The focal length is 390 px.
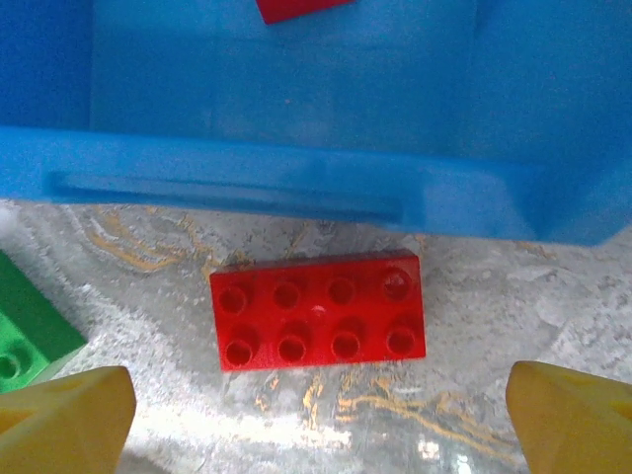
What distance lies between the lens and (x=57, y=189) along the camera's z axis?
7.9cm

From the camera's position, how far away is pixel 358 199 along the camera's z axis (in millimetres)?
77

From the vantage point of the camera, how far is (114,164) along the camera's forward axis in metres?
0.078

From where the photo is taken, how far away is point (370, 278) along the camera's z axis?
11.8 cm

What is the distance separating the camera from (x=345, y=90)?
0.413ft

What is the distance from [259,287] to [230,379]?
0.044 meters

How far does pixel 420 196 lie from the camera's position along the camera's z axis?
0.250 ft

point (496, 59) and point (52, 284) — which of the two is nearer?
point (496, 59)

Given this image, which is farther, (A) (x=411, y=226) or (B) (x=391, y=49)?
(B) (x=391, y=49)

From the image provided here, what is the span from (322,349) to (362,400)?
3.2cm

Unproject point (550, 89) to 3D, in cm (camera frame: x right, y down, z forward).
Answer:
(5.1, -3.2, 8.3)

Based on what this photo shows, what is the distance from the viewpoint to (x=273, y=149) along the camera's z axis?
0.076 m

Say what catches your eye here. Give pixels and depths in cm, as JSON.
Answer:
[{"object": "blue bin", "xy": [296, 183], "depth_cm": 7.7}, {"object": "red brick", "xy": [318, 311], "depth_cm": 12.0}]

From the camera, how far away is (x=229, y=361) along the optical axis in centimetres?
12.1

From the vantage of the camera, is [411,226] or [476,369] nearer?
[411,226]

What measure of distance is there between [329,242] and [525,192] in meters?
0.070

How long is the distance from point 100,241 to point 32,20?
2.75 inches

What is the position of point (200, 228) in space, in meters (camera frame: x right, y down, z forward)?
(-0.041, -0.003, 0.136)
